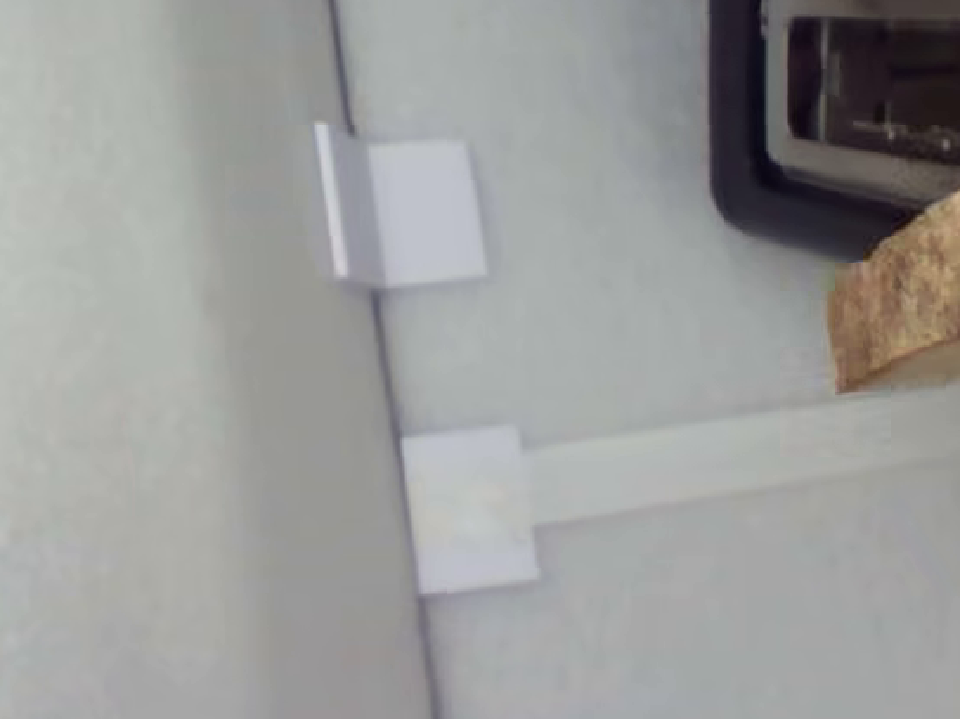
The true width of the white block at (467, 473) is 63 mm.
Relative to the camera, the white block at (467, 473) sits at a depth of 650 mm.
